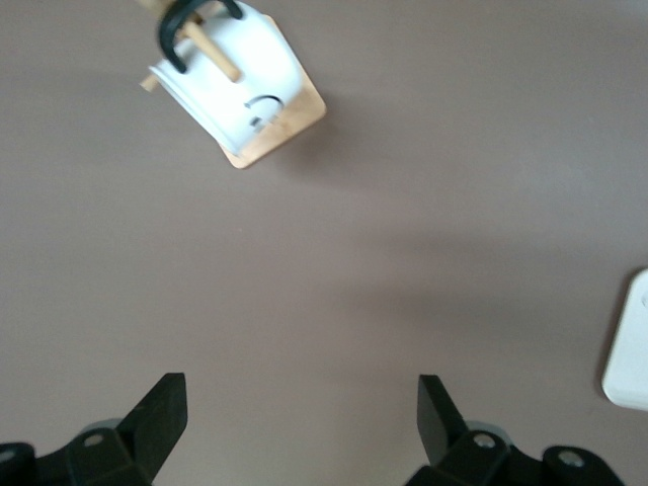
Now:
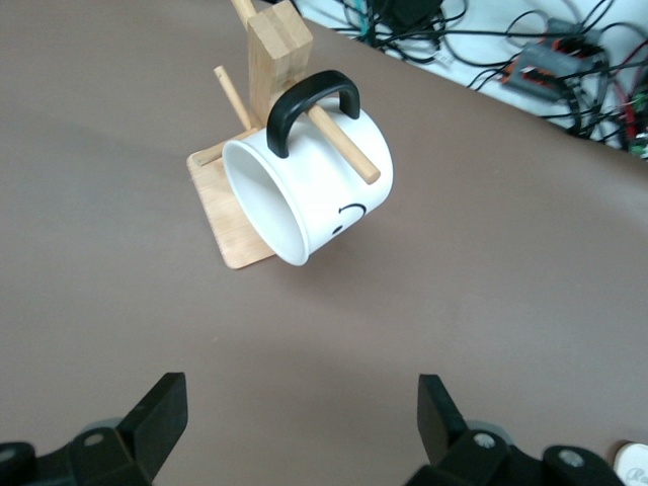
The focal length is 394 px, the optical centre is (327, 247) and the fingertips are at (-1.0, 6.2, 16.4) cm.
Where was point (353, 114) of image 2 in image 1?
[237, 16]
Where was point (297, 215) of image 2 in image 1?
[206, 120]
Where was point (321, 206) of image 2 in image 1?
[226, 106]
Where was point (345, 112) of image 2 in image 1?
[232, 16]
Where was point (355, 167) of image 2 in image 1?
[221, 71]
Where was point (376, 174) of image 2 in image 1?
[236, 73]
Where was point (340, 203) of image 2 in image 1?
[244, 100]
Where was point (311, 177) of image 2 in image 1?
[210, 84]
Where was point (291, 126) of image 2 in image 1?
[175, 44]
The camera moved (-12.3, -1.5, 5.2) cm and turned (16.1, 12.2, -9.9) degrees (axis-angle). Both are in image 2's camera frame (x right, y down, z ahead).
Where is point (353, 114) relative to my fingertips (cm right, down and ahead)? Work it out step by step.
In image 1: (237, 16)
Lens distortion: small
With the camera's turn undone = (237, 16) rotated by (-16.1, -12.2, 9.9) degrees = (190, 120)
Shift in x = 190 - 353 = -163 px
Pixels from centre = 190 - 327 = -137 px
Depth = (focal length × move right - pixels from centre × move ahead) / shift = (394 × (-12.3) - (-137) × 5.2) / (-163) = (-4846.2 - (-712.4)) / (-163) = -4133.8 / (-163) = 25.4 cm
Right of the camera = (x - centre x) × depth / focal length = (353 - 327) × 25.4 / 394 = 1.7 cm
Down from the camera = (y - centre y) × depth / focal length = (114 - 247) × 25.4 / 394 = -8.6 cm
From the fingertips = (right, down, depth) - fingertips = (1.7, -8.6, 25.4) - (-1.0, 6.2, 16.4) = (2.7, -14.8, 9.0) cm
Would closing now pinch that exact spot? no
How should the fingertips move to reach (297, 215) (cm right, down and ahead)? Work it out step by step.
In image 1: (206, 120)
Lens distortion: small
With the camera's turn undone = (206, 120) rotated by (-16.1, -12.2, 9.9) degrees = (132, 203)
Shift in x = 132 - 297 = -165 px
Pixels from centre = 132 - 327 = -195 px
Depth = (focal length × move right - pixels from centre × move ahead) / shift = (394 × (-12.3) - (-195) × 5.2) / (-165) = (-4846.2 - (-1014)) / (-165) = -3832.2 / (-165) = 23.2 cm
Right of the camera = (x - centre x) × depth / focal length = (297 - 327) × 23.2 / 394 = -1.8 cm
Down from the camera = (y - centre y) × depth / focal length = (215 - 247) × 23.2 / 394 = -1.9 cm
From the fingertips = (right, down, depth) - fingertips = (-1.8, -1.9, 23.2) - (-1.0, 6.2, 16.4) = (-0.8, -8.1, 6.8) cm
Would closing now pinch that exact spot? no
